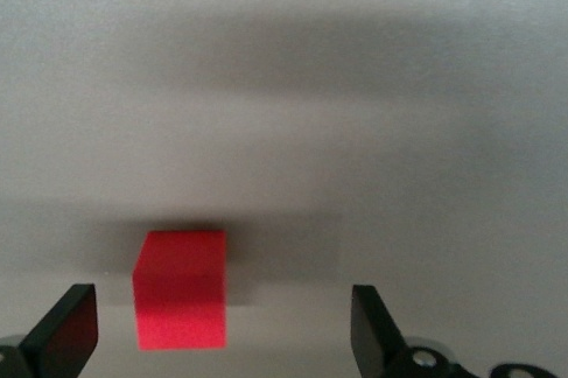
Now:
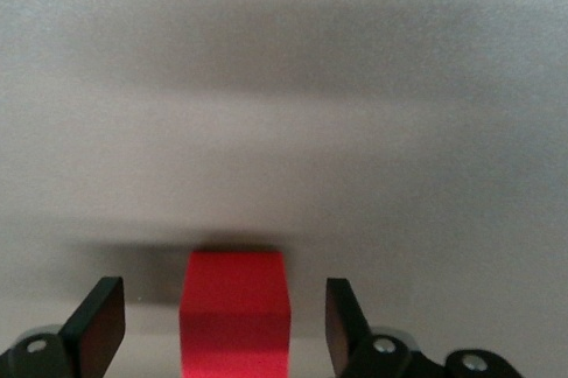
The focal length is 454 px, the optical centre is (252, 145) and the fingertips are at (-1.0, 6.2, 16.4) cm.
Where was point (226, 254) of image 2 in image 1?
[180, 234]
